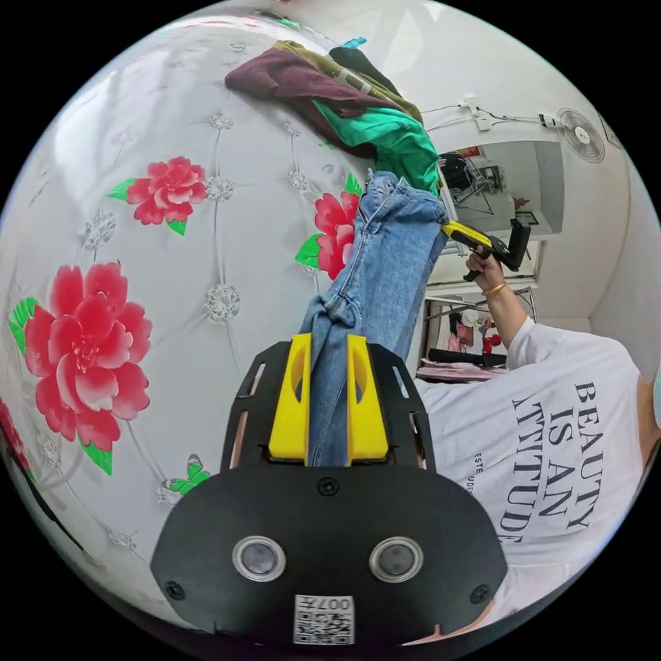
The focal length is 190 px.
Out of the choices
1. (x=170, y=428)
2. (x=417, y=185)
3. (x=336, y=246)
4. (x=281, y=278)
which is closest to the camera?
(x=170, y=428)

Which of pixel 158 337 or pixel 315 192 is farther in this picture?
pixel 315 192

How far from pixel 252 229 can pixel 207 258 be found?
5.8cm

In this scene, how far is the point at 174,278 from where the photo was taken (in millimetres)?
124

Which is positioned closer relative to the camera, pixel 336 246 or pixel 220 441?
pixel 220 441

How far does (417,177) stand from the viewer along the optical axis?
361mm

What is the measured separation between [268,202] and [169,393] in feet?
0.710

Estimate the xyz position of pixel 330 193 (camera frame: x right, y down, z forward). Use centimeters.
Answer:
(-0.2, -21.8, 25.1)

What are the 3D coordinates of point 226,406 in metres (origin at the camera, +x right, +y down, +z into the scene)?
(-0.094, 0.062, 0.151)

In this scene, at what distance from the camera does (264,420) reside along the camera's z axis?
0.070 meters

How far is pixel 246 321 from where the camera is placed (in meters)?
0.170

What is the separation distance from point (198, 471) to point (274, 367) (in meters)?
0.142

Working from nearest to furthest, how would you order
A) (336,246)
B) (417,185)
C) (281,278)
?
1. (281,278)
2. (336,246)
3. (417,185)

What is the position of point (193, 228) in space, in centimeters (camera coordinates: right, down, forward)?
(-12.4, -9.6, 13.2)

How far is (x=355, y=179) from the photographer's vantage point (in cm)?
29.9

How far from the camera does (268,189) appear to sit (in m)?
0.183

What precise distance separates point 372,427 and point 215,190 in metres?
0.237

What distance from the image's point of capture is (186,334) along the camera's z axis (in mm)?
132

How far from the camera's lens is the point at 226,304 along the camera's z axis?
0.157 meters

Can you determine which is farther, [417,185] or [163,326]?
[417,185]

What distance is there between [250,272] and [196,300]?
0.058 metres

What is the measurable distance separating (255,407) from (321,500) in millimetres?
46

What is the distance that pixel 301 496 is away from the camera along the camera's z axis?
0.043 metres
